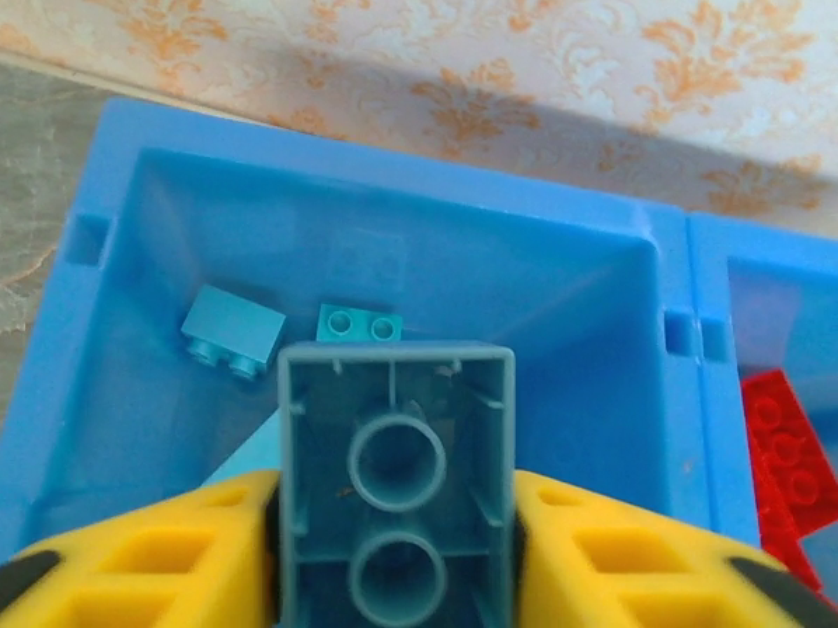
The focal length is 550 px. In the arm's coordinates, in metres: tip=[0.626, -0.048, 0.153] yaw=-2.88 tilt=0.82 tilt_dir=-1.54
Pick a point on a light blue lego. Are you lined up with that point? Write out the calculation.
Light blue lego: at (395, 432)
Spot straight below the gripper: (389, 497)
Error right in the picture ≈ -0.002 m
Error up in the picture ≈ 0.010 m
Picture right, in the arm's axes = (cos(yaw), sin(yaw)) = (cos(-2.88), sin(-2.88)) = (-0.966, -0.259)
Picture up, in the arm's axes = (-sin(yaw), cos(yaw)) = (0.259, -0.966)
Move = error right · picture right + error up · picture up = -0.002 · (-0.966, -0.259) + 0.010 · (0.259, -0.966) = (0.005, -0.009) m
Target = tip + move = (0.626, -0.048) + (0.005, -0.009) = (0.631, -0.057) m
Length of the move = √(0.005² + (-0.009)²) = 0.010 m
Lined up (within 0.02 m)? 0.010 < 0.02, so yes
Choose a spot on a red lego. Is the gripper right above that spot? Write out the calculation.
Red lego: at (782, 439)
Spot straight below the gripper: (389, 497)
Error right in the picture ≈ 0.196 m
Error up in the picture ≈ 0.021 m
Picture right, in the arm's axes = (cos(yaw), sin(yaw)) = (cos(-2.88), sin(-2.88)) = (-0.966, -0.259)
Picture up, in the arm's axes = (-sin(yaw), cos(yaw)) = (0.259, -0.966)
Move = error right · picture right + error up · picture up = 0.196 · (-0.966, -0.259) + 0.021 · (0.259, -0.966) = (-0.184, -0.071) m
Target = tip + move = (0.626, -0.048) + (-0.184, -0.071) = (0.442, -0.119) m
Length of the move = √((-0.184)² + (-0.071)²) = 0.197 m
Lined up (within 0.02 m)? 0.197 ≥ 0.02, so no
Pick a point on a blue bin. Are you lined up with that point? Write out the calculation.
Blue bin: at (124, 377)
Spot straight below the gripper: (389, 497)
Error right in the picture ≈ -0.056 m
Error up in the picture ≈ 0.027 m
Picture right, in the arm's axes = (cos(yaw), sin(yaw)) = (cos(-2.88), sin(-2.88)) = (-0.966, -0.259)
Picture up, in the arm's axes = (-sin(yaw), cos(yaw)) = (0.259, -0.966)
Move = error right · picture right + error up · picture up = -0.056 · (-0.966, -0.259) + 0.027 · (0.259, -0.966) = (0.061, -0.012) m
Target = tip + move = (0.626, -0.048) + (0.061, -0.012) = (0.687, -0.060) m
Length of the move = √(0.061² + (-0.012)²) = 0.062 m
Lined up (within 0.02 m)? 0.062 ≥ 0.02, so no
